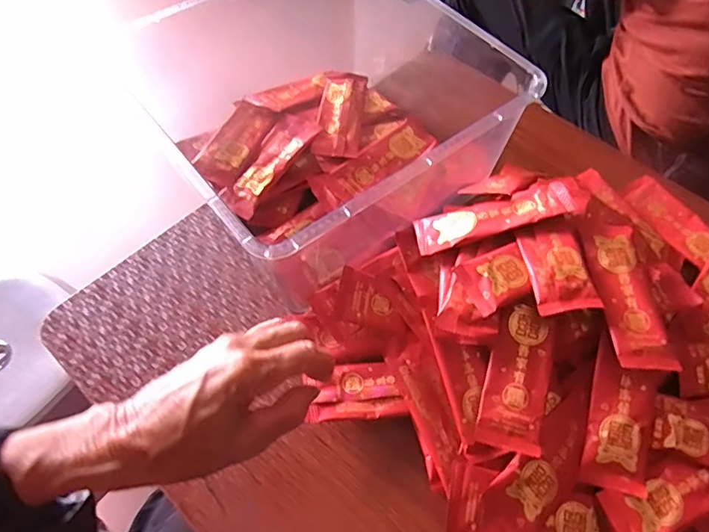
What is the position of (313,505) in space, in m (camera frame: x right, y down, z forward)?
(-0.031, 0.183, 0.397)

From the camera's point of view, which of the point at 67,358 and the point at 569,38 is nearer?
the point at 67,358

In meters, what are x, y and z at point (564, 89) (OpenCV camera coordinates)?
(0.348, -0.293, 0.831)

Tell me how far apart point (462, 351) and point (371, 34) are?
41.1 cm

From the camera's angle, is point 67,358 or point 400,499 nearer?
point 400,499

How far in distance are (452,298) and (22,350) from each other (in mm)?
627

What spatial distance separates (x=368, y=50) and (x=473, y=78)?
0.440 feet

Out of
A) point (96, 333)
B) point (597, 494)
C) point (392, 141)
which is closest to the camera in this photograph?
point (597, 494)

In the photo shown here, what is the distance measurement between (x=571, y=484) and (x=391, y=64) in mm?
510

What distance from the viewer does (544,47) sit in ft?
2.712

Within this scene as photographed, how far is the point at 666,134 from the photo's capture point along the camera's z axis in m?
0.703

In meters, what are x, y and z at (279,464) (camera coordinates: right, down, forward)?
(-0.059, 0.157, 0.412)

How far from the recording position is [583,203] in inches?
18.13

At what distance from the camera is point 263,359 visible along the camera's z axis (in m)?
0.298

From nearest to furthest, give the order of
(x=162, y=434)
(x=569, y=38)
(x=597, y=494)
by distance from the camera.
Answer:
(x=162, y=434) < (x=597, y=494) < (x=569, y=38)

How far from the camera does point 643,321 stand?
0.383 metres

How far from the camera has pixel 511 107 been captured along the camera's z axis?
0.420 metres

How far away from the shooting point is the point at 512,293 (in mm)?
398

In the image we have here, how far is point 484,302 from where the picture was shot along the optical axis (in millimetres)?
396

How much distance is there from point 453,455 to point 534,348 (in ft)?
0.342

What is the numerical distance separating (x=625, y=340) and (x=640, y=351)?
0.013 meters

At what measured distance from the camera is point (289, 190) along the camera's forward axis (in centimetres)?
52.5

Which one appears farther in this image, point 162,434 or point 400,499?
point 400,499
